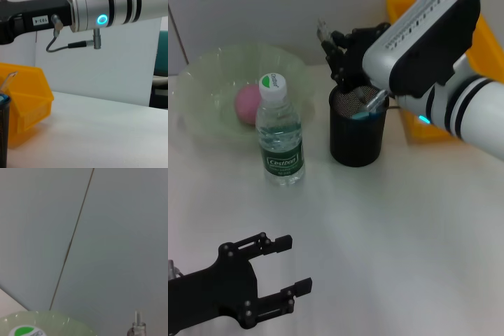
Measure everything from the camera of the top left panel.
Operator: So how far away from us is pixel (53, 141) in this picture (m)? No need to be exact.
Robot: Estimated at 0.48 m.
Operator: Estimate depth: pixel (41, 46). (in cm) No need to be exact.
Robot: I'd say 89 cm.
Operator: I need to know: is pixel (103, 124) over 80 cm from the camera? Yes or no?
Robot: No.
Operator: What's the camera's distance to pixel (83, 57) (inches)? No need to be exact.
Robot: It's roughly 34 in from the lens.
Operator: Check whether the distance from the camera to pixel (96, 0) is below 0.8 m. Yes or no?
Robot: Yes.
